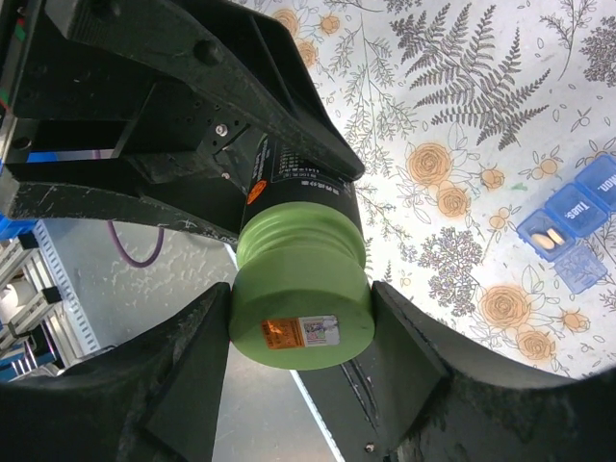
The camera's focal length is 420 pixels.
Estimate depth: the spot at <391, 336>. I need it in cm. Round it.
I'd say 9 centimetres.
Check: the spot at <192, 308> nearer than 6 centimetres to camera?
No
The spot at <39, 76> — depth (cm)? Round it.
Around 13 centimetres.
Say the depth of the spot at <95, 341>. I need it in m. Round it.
About 0.68 metres.
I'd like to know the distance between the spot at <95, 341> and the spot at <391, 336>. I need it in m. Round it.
Close to 0.72 metres.
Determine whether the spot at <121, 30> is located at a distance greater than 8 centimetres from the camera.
Yes
